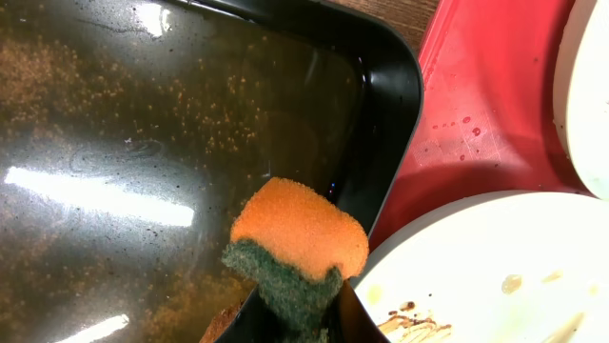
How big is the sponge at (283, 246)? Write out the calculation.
Real span: about 3.2 cm
Edges: (240, 216), (341, 286)
Span in the image = sqrt((341 - 240)^2 + (286 - 216)^2) = 123 px
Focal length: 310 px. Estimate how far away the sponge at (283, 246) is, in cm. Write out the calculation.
Distance from the camera = focal length * real span / span in the image = 310 * 3.2 / 123 = 8.1 cm
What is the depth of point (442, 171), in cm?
15.0
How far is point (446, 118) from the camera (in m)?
0.140
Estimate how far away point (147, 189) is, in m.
0.139
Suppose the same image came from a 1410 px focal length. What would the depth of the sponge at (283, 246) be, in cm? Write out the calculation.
Distance from the camera = focal length * real span / span in the image = 1410 * 3.2 / 123 = 36.7 cm
